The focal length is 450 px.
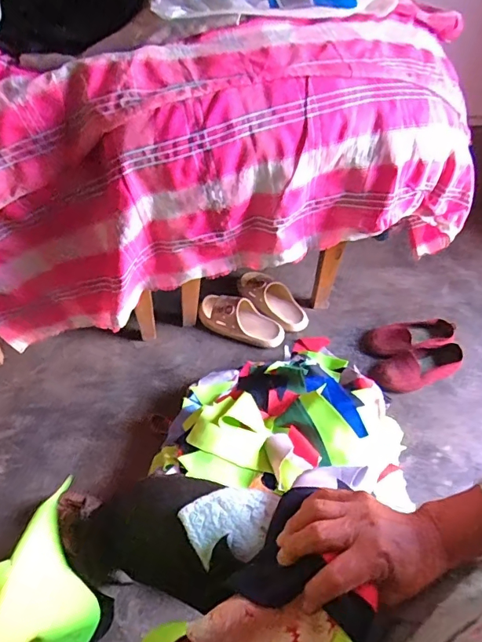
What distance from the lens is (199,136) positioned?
656 mm

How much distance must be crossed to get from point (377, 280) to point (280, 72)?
71.9 centimetres

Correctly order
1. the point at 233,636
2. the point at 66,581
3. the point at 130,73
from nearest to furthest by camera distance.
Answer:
the point at 233,636
the point at 66,581
the point at 130,73

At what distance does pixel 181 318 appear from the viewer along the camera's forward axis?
3.772ft

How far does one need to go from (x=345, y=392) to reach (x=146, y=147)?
22.93 inches

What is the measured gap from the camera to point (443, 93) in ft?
2.585

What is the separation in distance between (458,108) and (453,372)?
56.4 centimetres

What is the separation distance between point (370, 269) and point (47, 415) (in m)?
0.918

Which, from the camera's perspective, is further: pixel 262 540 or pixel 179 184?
pixel 179 184

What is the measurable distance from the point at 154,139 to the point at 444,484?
0.832 meters

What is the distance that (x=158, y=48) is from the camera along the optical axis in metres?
0.672

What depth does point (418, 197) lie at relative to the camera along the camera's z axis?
822 millimetres

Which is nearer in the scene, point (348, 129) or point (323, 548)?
point (323, 548)

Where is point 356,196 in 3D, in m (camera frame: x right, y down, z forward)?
(0.196, -0.210, 0.767)

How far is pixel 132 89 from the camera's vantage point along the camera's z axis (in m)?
0.641

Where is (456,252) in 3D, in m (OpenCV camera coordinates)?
(0.645, -0.206, 1.359)

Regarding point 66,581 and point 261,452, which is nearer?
point 66,581

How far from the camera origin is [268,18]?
2.316ft

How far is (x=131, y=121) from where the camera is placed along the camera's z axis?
0.642 metres

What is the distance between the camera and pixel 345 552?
344 mm

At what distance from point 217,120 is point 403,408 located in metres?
0.727

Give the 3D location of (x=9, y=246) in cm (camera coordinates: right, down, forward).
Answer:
(-40.4, -13.0, 79.3)

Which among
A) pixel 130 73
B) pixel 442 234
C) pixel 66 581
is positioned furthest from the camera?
pixel 442 234
